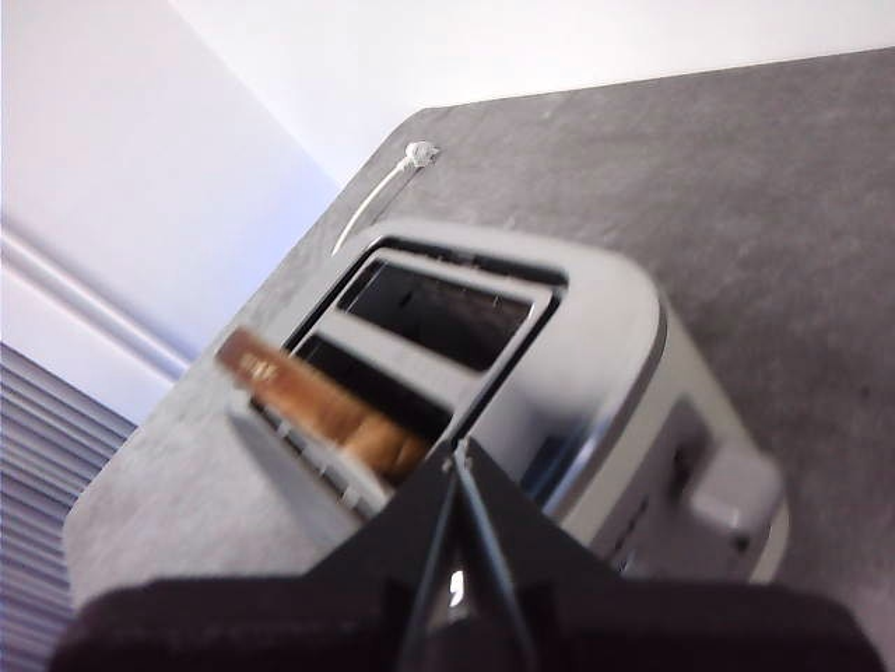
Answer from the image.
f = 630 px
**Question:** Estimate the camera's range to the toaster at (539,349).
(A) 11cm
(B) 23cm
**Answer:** (B)

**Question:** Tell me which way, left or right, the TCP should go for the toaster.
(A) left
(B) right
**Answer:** (B)

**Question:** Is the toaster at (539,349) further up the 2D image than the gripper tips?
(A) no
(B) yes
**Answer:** (B)

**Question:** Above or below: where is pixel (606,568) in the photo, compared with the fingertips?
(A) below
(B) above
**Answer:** (A)

